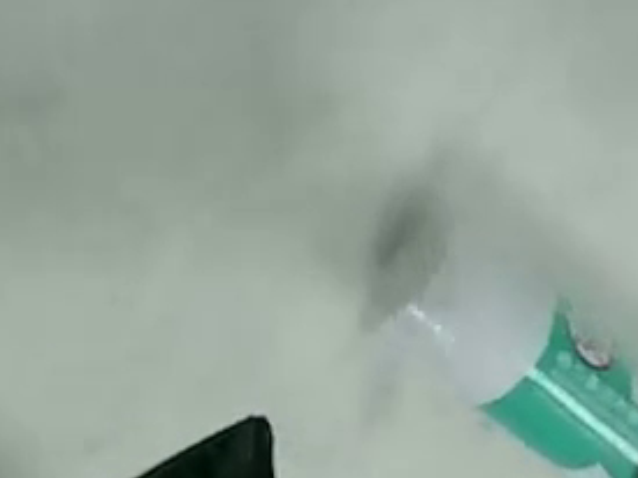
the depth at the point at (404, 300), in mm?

178 mm

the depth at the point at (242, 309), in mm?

188 mm

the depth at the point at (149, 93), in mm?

174 mm

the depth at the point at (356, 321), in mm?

191 mm

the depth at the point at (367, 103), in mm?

177 mm

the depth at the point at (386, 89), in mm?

177 mm

